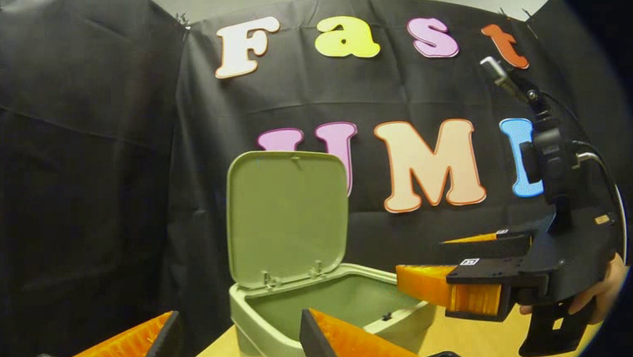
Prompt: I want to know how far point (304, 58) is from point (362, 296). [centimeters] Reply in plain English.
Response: The direct distance between point (304, 58) and point (362, 296) works out to 82 centimeters.

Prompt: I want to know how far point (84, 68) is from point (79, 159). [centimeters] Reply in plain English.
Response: The direct distance between point (84, 68) and point (79, 159) works out to 26 centimeters.

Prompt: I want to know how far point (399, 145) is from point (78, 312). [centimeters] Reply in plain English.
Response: The direct distance between point (399, 145) and point (78, 312) works out to 98 centimeters.

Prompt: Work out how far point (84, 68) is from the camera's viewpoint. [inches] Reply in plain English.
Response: Point (84, 68) sits 15 inches from the camera.

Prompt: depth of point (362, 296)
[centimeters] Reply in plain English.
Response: Point (362, 296) sits 39 centimeters from the camera.

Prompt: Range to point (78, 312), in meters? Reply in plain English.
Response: The camera sees point (78, 312) at a depth of 0.33 meters.

